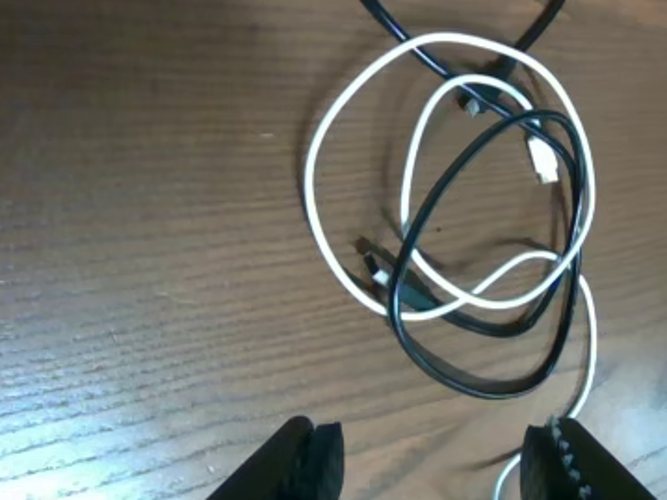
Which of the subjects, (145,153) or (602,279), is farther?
(602,279)

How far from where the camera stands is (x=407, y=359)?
245 millimetres

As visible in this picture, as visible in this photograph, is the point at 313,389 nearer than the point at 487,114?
Yes

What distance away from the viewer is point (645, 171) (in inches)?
12.40

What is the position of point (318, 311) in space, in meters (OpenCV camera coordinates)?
(-0.004, 0.022, 0.225)

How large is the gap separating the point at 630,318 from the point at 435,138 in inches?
6.53

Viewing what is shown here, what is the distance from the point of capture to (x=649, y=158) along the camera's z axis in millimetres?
315

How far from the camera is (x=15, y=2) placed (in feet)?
0.58

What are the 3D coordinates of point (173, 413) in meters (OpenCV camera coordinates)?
(-0.049, 0.052, 0.203)

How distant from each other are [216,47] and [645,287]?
261 millimetres

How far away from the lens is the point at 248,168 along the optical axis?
0.684 feet

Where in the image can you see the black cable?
[480, 391]

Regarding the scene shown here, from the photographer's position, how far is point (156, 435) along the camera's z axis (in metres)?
0.20

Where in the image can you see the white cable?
[313,158]

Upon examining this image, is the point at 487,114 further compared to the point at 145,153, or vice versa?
the point at 487,114

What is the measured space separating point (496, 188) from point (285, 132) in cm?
10.2

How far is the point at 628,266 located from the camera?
0.31 meters

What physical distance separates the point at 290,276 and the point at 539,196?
130 millimetres

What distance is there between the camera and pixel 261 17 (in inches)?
8.14
